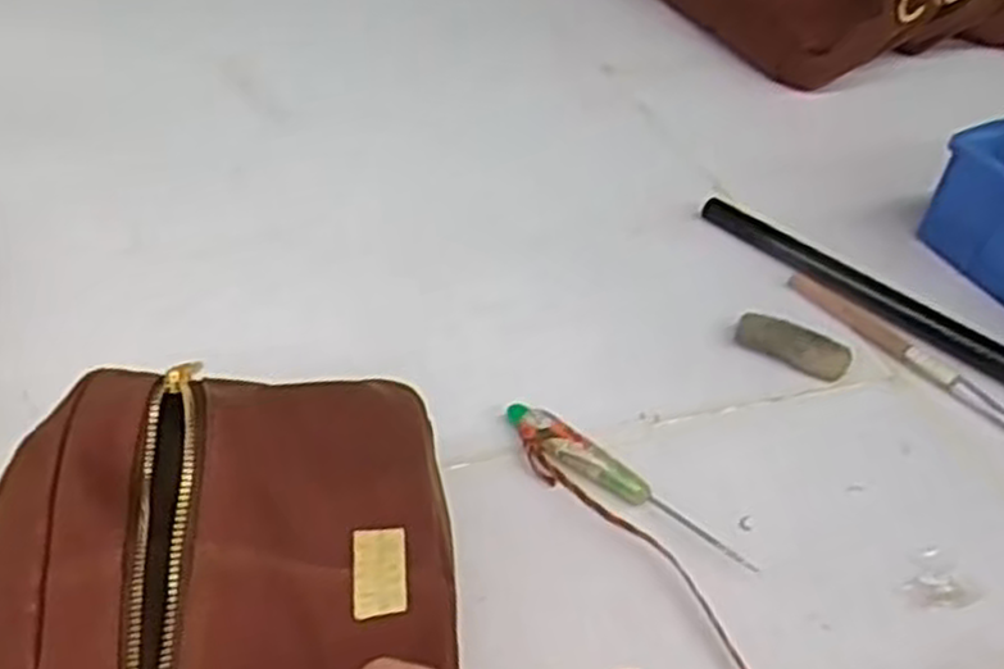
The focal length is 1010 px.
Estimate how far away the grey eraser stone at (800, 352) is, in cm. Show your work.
Endpoints: (736, 322), (848, 371)
True span ≈ 5.7 cm
Span in the image = √((848 - 736)² + (371 - 322)²) = 122 px
Distance = focal length × true span / span in the image = 1010 × 5.7 / 122 = 47.2 cm
